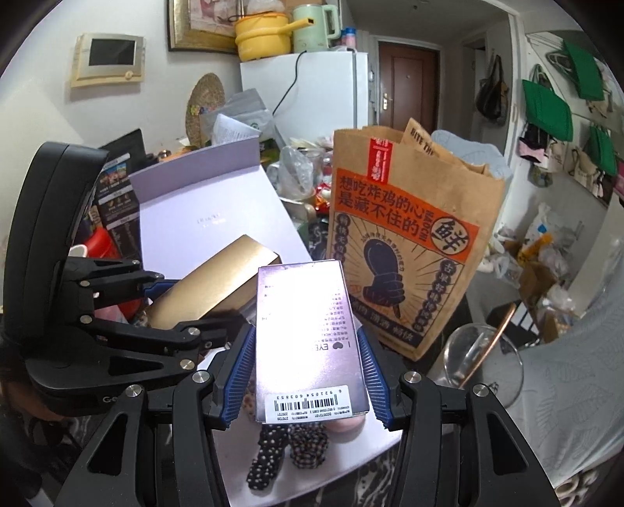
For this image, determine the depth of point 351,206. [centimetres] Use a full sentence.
Relative to the camera, point 351,206 sits at a depth of 23 cm.
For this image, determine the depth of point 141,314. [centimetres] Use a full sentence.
Relative to the camera, point 141,314 sits at a depth of 34 cm.
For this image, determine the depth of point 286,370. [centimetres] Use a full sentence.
Relative to the camera, point 286,370 sits at a depth of 10 cm.
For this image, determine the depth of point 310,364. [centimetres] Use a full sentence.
Relative to the camera, point 310,364 sits at a depth of 10 cm.
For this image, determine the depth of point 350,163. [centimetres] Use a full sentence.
Relative to the camera, point 350,163 sits at a depth of 20 cm.
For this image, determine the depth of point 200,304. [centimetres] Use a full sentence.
Relative to the camera, point 200,304 sits at a depth of 14 cm.
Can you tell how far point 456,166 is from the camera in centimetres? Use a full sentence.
The distance between the lens and point 456,166 is 13 cm.
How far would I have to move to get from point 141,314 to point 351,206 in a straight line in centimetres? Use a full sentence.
Taking depth into account, point 141,314 and point 351,206 are 37 cm apart.
